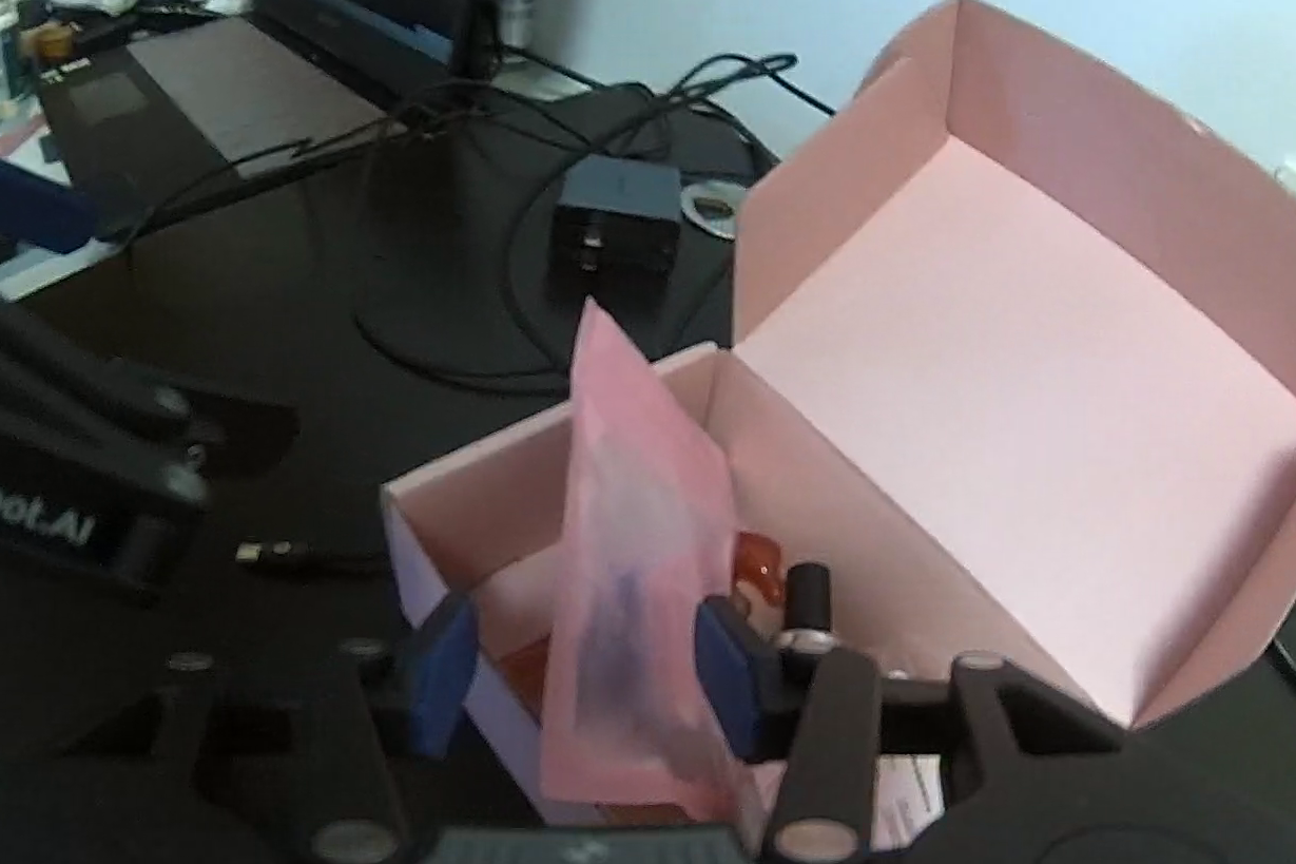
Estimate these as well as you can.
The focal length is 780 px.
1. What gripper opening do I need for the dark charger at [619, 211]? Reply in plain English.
Just about 5.6 centimetres.
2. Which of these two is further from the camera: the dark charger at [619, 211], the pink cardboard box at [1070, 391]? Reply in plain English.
Probably the dark charger.
